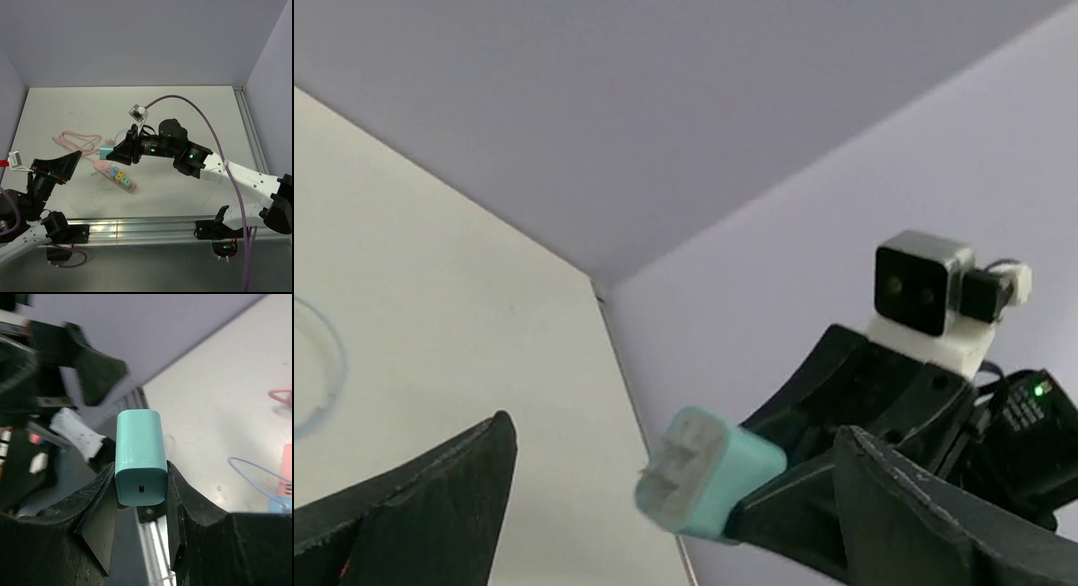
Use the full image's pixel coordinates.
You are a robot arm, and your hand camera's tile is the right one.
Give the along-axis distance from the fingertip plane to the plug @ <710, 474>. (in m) About 0.025 metres
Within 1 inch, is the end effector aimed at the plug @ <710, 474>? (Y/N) N
